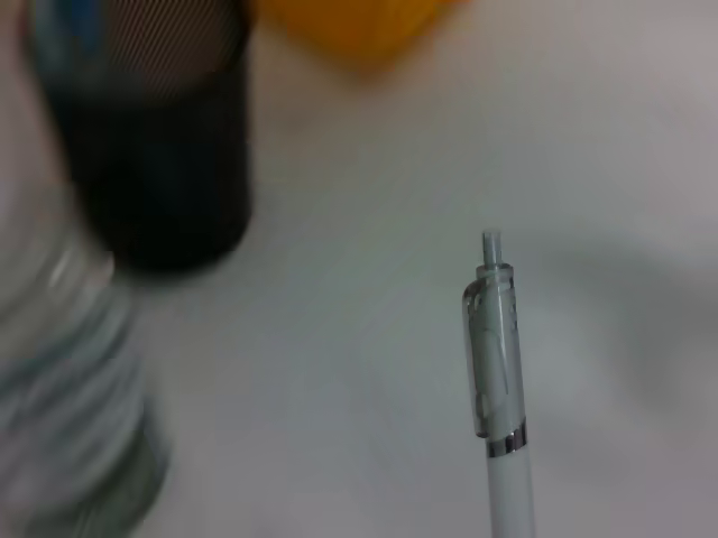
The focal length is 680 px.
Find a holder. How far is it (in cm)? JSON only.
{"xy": [157, 135], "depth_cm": 24.7}
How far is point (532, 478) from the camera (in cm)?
27.5
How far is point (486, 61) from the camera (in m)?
0.40
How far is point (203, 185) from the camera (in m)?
0.28
